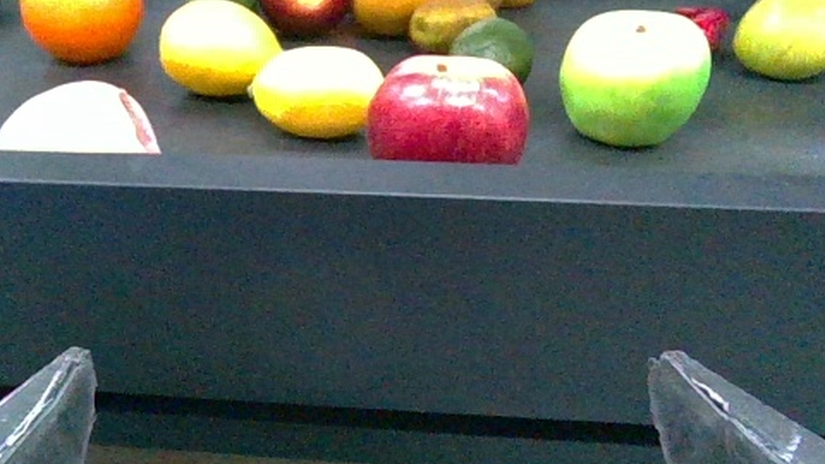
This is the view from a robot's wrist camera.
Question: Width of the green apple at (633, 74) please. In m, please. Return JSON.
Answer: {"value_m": 0.081}

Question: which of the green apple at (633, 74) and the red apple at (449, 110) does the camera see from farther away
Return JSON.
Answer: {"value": "green apple"}

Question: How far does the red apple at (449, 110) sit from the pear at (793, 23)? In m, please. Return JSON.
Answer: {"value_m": 0.343}

